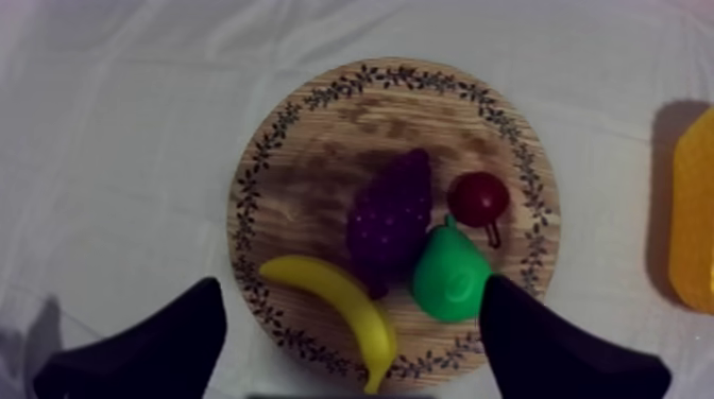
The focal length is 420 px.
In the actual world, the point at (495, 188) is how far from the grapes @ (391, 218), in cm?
8.9 cm or so.
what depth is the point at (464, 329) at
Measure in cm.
Around 34.3 cm.
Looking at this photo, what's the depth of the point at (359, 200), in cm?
I'd say 33.3 cm.
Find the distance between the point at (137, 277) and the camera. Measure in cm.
Roughly 38.7 cm from the viewpoint.
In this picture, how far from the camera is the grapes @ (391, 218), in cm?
About 32.2 cm.
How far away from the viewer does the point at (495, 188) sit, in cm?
Depth: 32.5 cm.
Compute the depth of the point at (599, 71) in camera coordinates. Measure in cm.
I'd say 37.2 cm.
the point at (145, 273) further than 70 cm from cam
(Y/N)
N
